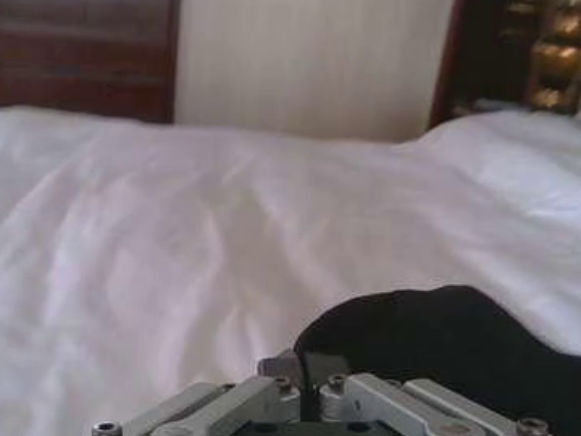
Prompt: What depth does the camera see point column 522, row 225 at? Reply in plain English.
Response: Depth: 3.5ft.

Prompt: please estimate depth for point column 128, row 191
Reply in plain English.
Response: Around 3.3ft.

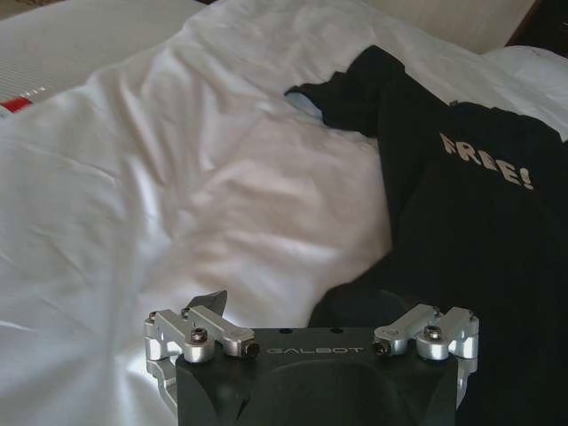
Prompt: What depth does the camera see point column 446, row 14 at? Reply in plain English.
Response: Depth: 10.0ft.

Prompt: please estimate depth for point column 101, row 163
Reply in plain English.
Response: Around 0.9ft.

